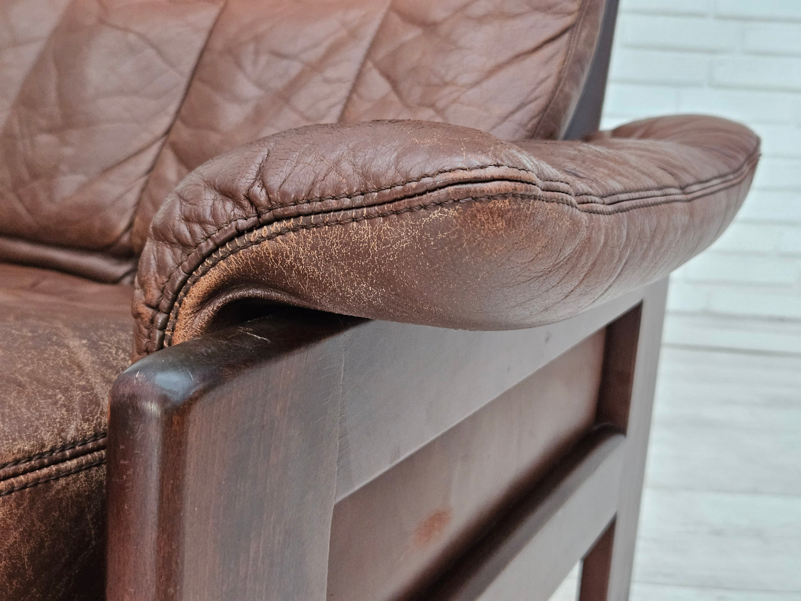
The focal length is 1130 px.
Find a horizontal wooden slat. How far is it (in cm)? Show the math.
Pixel: (437, 381)
Edge pixels: (341, 426), (656, 284)
Apparent size = √((656 − 341)² + (426 − 284)²) = 346 px
Actual size ≈ 24.7 cm
Distance from the camera = focal length × actual size ÷ apparent size = 1130 × 24.7 ÷ 346 = 80.7 cm
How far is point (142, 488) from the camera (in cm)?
63.9
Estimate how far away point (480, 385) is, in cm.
90.0
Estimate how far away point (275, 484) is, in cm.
69.0
